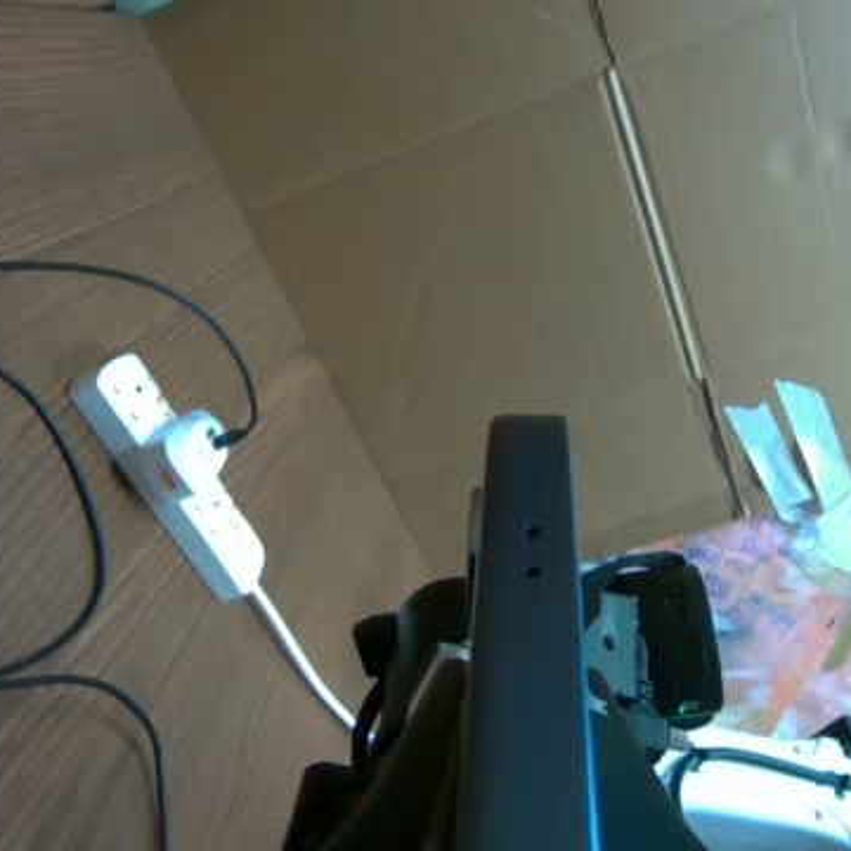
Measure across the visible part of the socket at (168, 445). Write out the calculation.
Actual size ≈ 20.2 cm
Edge pixels: (108, 363), (261, 571)
Size in the image = sqrt((261 - 108)^2 + (571 - 363)^2) = 258 px
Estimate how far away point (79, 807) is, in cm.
43.4
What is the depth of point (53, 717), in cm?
43.5
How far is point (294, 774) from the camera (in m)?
0.635
